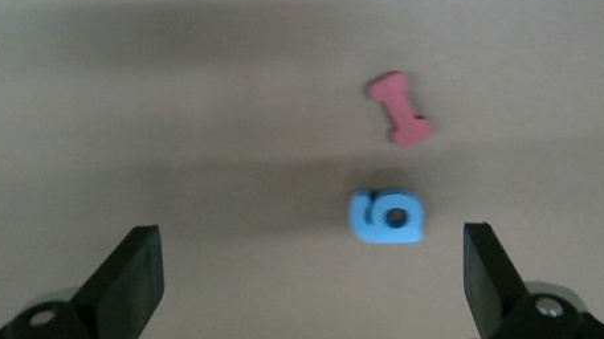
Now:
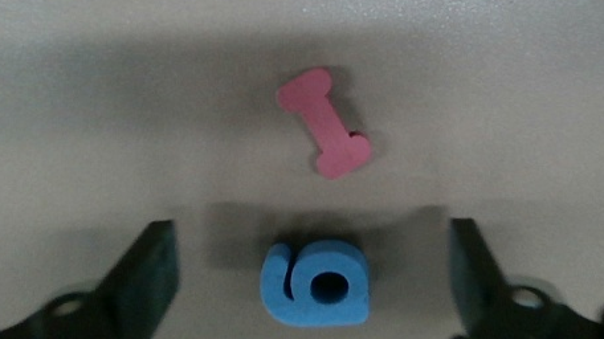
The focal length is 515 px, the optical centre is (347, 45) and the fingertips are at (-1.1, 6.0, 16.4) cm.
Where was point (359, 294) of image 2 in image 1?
[417, 223]
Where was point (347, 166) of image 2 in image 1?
[415, 138]
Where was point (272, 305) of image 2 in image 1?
[356, 228]
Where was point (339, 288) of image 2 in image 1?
[403, 218]
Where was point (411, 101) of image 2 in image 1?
[461, 88]
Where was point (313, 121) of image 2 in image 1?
[392, 108]
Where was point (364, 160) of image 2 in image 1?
[427, 134]
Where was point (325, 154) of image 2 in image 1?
[399, 130]
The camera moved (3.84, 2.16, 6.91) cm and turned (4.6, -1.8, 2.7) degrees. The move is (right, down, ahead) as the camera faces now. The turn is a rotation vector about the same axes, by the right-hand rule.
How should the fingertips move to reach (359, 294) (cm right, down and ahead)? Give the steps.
In image 1: (417, 223)
Lens distortion: small
With the camera's turn undone = (417, 223) rotated by (-4.6, 1.8, -2.7) degrees = (446, 268)
Shift in x = 446 − 359 = 87 px
Pixels from centre = 446 − 347 = 99 px
Depth = (focal length × move right − pixels from centre × move ahead) ÷ shift = (515 × 3.84 − 99 × 6.91) ÷ 87 = (1977.6 − 684.09) ÷ 87 = 1293.51 ÷ 87 = 14.9 cm
Right of the camera = (x − centre x) × depth ÷ focal length = (359 − 347) × 14.9 ÷ 515 = 0.3 cm
Down from the camera = (y − centre y) × depth ÷ focal length = (294 − 45) × 14.9 ÷ 515 = 7.2 cm
From the fingertips = (right, down, depth) − fingertips = (0.3, 7.2, 14.9) − (-1.1, 6.0, 16.4) = (1.4, 1.2, -1.5) cm
Between the fingers? maybe
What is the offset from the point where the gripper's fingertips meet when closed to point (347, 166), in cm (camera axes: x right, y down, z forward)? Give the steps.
In image 1: (415, 138)
Lens distortion: small
With the camera's turn undone = (415, 138) rotated by (-4.6, 1.8, -2.7) degrees = (438, 178)
Shift in x = 438 − 347 = 91 px
Pixels from centre = 438 − 347 = 91 px
Depth = (focal length × move right − pixels from centre × move ahead) ÷ shift = (515 × 3.84 − 91 × 6.91) ÷ 91 = (1977.6 − 628.81) ÷ 91 = 1348.79 ÷ 91 = 14.8 cm
Right of the camera = (x − centre x) × depth ÷ focal length = (347 − 347) × 14.8 ÷ 515 = 0.0 cm
Down from the camera = (y − centre y) × depth ÷ focal length = (166 − 45) × 14.8 ÷ 515 = 3.5 cm
From the fingertips = (right, down, depth) − fingertips = (0.0, 3.5, 14.8) − (-1.1, 6.0, 16.4) = (1.1, -2.5, -1.6) cm
Between the fingers? no
